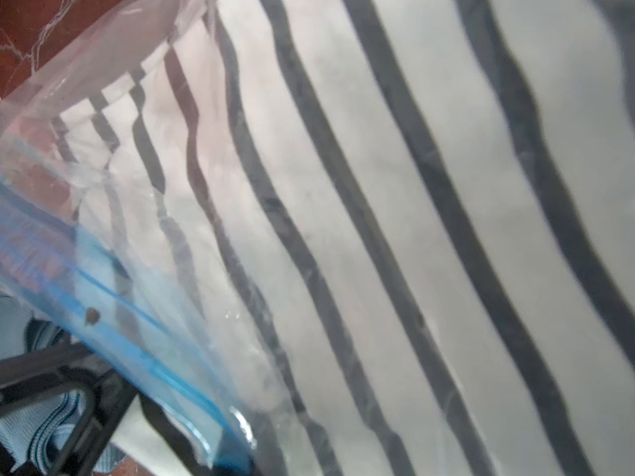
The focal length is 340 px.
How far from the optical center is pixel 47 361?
0.082m

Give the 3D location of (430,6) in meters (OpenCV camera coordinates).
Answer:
(0.026, -0.052, 0.089)

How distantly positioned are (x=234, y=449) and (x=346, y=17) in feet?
0.338

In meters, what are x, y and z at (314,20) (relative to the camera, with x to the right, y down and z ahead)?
(-0.001, -0.055, 0.094)

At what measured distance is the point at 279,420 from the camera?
13.6cm

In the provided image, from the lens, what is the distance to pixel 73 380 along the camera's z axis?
0.085 meters

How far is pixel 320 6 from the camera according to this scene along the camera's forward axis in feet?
0.305

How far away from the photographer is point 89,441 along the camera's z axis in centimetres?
8.7

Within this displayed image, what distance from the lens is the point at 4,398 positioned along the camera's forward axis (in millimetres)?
79

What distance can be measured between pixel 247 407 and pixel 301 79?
90 mm

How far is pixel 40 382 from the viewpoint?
83 millimetres

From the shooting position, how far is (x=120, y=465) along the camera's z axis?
0.639ft

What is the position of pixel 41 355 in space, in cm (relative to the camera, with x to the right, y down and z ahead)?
(-7.7, 3.1, 8.2)

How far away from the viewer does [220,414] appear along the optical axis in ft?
0.296
